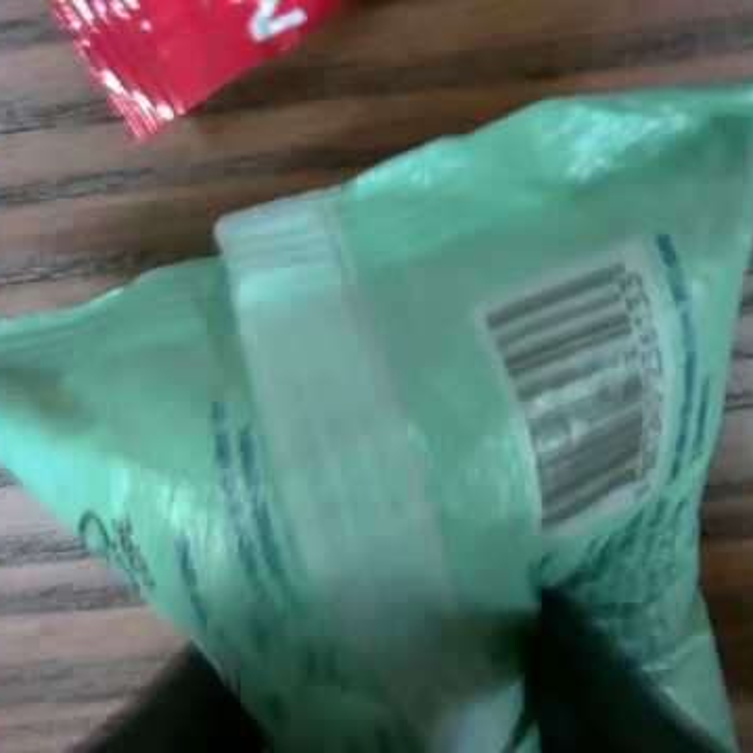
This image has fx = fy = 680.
Operator: What's the distance to the pale green crinkled plastic packet at pixel (484,295) from the camera position?
Robot: Approx. 0.065 m.
Operator: To line the hand up with the pale green crinkled plastic packet at pixel (484,295), how far left or right, and how far up or down?
Robot: 0.008 m to the right and 0.051 m up.
